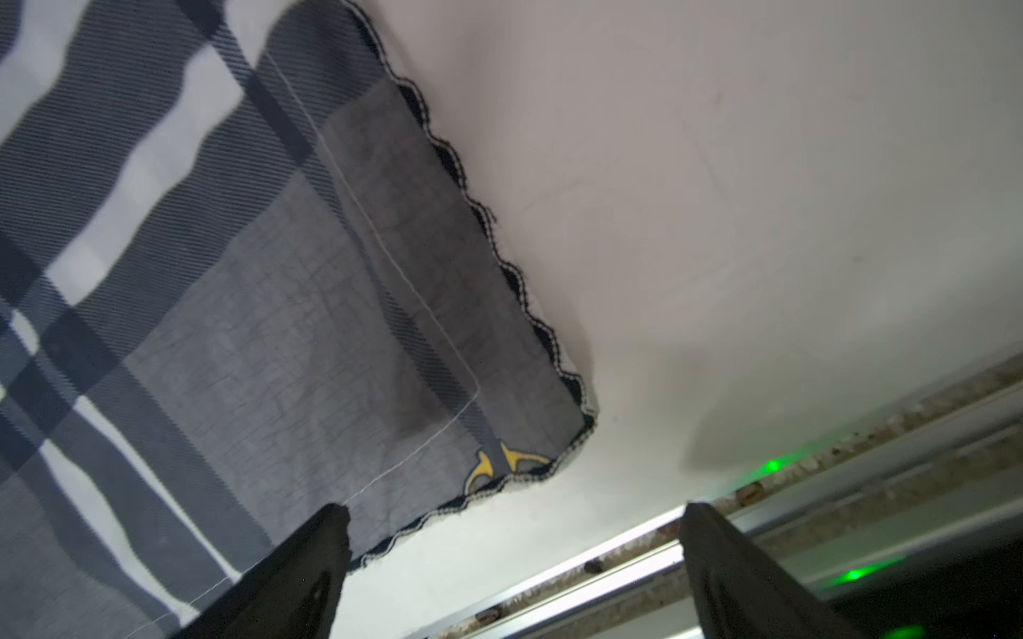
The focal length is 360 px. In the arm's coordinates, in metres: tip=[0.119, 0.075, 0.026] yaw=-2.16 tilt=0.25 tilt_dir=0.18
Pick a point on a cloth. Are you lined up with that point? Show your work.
Cloth: pixel (272, 342)
Where the gripper would land: (522, 466)
Offset right in the image ≈ -0.082 m
Offset up in the image ≈ 0.036 m
Image right, in the arm's axes = (cos(yaw), sin(yaw)) = (cos(-2.16), sin(-2.16)) = (-0.556, -0.831)
Image up, in the arm's axes = (-sin(yaw), cos(yaw)) = (0.831, -0.556)
Move = offset right * image right + offset up * image up = -0.082 * (-0.556, -0.831) + 0.036 * (0.831, -0.556) = (0.076, 0.048) m
Goal = tip + move = (0.119, 0.075) + (0.076, 0.048) = (0.195, 0.123) m
Length of the move = sqrt(0.076^2 + 0.048^2) = 0.090 m
Lined up (within 0.02 m)? 0.090 >= 0.02, so no
